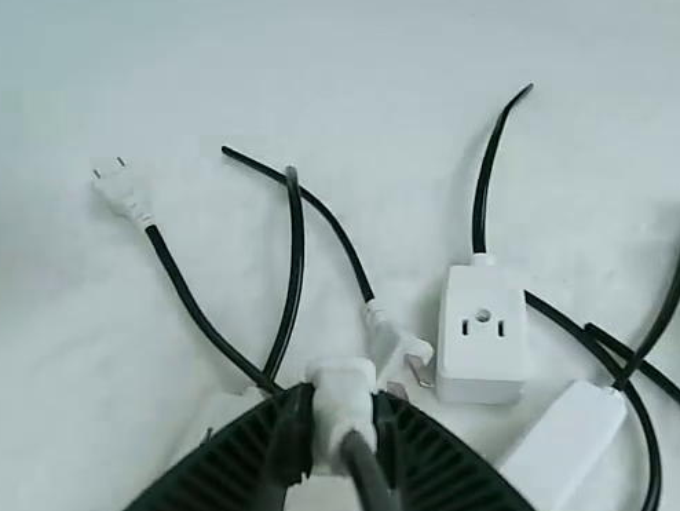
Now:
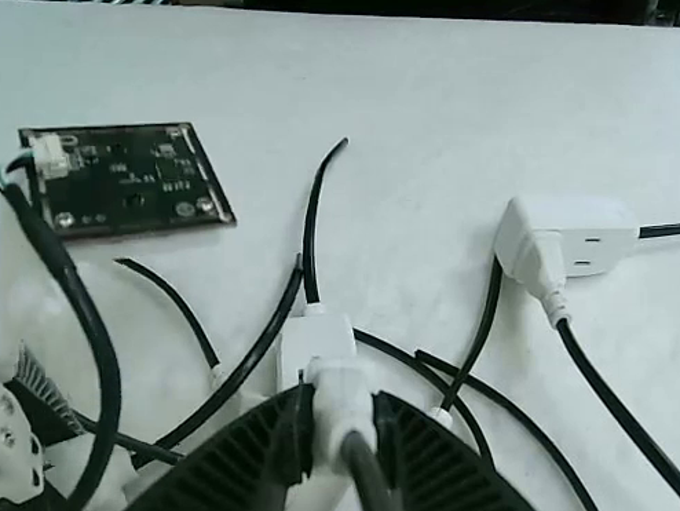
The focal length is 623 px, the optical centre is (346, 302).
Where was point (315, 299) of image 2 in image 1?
[482, 250]
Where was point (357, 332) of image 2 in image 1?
[526, 293]
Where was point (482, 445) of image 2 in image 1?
[649, 437]
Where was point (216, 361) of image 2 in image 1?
[371, 296]
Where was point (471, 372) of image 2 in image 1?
[647, 357]
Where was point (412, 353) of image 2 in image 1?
[582, 325]
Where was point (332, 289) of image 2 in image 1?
[502, 242]
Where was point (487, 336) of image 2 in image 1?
[669, 322]
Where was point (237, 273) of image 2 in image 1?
[400, 210]
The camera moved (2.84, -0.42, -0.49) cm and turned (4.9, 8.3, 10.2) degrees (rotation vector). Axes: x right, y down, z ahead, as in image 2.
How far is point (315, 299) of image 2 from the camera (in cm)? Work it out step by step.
Same point in image 1: (482, 250)
Lens distortion: small
Without the rotation = (482, 250) rotated by (-4.9, -8.3, -10.2) degrees = (383, 289)
Disparity in x = 383 − 315 = 68 px
Pixels from centre = 383 − 346 = 37 px
Depth = (focal length × move right − pixels from centre × move ahead) / disparity = (623 × 2.84 − 37 × (-0.49)) / 68 = (1769.32 − (-18.13)) / 68 = 1787.45 / 68 = 26.3 cm
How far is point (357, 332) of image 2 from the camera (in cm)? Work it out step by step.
Same point in image 1: (526, 293)
Lens distortion: small
Without the rotation = (526, 293) rotated by (-4.9, -8.3, -10.2) degrees = (432, 323)
Disparity in x = 432 − 357 = 75 px
Pixels from centre = 432 − 346 = 86 px
Depth = (focal length × move right − pixels from centre × move ahead) / disparity = (623 × 2.84 − 86 × (-0.49)) / 75 = (1769.32 − (-42.14)) / 75 = 1811.46 / 75 = 24.2 cm
